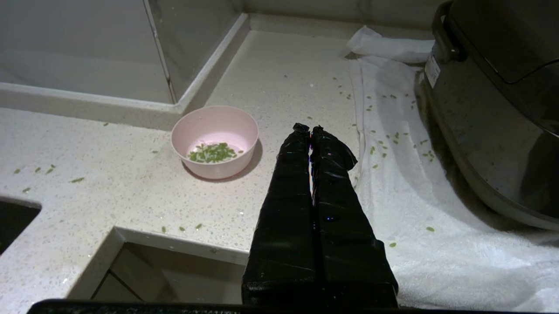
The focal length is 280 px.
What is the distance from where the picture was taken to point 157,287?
49.6 centimetres

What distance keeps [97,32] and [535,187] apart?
54.3cm

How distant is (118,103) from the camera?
17.46 inches

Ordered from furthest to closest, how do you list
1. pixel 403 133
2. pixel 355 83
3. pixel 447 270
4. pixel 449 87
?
pixel 355 83 → pixel 403 133 → pixel 449 87 → pixel 447 270

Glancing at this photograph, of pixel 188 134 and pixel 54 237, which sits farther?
pixel 188 134

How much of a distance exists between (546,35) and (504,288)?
0.831 feet

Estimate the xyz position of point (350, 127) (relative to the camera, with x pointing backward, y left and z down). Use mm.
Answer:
(-480, -116, -58)

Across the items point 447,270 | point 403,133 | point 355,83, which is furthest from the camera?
point 355,83

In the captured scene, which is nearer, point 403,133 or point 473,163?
point 473,163

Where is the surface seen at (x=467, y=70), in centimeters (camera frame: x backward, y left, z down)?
(-34.3, -22.7, -11.1)

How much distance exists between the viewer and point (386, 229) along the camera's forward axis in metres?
0.346

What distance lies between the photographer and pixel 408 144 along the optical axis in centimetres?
44.6

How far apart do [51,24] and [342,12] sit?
0.583 metres

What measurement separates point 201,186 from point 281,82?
0.290 meters

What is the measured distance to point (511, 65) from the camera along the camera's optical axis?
0.284 meters

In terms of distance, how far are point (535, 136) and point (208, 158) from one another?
373mm

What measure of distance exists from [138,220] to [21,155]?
234mm

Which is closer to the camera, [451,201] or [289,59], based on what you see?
[451,201]

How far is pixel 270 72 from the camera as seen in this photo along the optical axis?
59.9 cm

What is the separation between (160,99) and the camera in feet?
1.430

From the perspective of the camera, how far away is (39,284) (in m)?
0.295

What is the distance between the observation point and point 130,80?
0.417 m

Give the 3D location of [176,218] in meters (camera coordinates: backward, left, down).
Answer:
(-0.355, 0.131, 0.071)
